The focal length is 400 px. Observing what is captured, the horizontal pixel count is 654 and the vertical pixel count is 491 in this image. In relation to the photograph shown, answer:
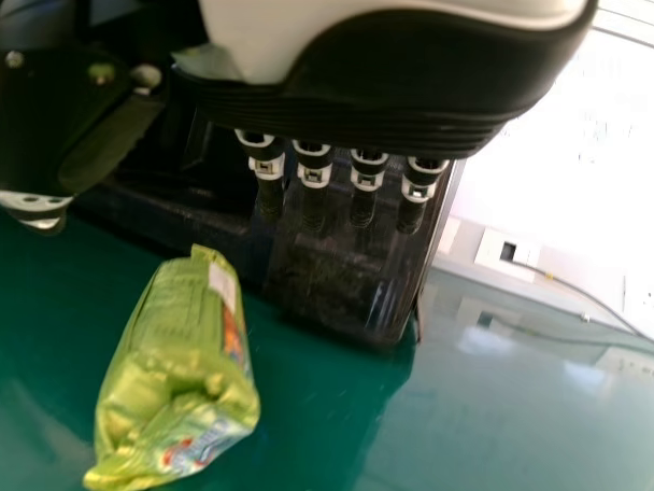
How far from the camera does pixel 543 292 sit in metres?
0.650

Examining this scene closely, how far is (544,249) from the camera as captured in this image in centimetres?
67.5

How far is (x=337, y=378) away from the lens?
0.235 meters

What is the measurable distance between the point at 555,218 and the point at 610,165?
15.4 cm

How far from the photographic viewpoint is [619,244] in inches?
24.38

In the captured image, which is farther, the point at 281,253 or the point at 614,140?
the point at 614,140

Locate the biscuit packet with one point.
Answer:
[182,368]

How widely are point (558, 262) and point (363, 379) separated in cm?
58.1

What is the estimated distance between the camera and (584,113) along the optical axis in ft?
2.187

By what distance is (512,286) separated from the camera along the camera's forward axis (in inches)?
26.72

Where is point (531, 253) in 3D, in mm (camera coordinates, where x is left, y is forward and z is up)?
(-377, 683, -15)

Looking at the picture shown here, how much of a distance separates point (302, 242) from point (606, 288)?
2.023 ft

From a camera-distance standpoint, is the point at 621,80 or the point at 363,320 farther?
the point at 621,80

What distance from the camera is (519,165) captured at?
2.353 ft

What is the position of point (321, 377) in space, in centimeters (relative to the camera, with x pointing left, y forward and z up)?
(0.4, 23.3, -7.9)

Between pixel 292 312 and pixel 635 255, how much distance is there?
658mm

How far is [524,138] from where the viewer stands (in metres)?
0.716
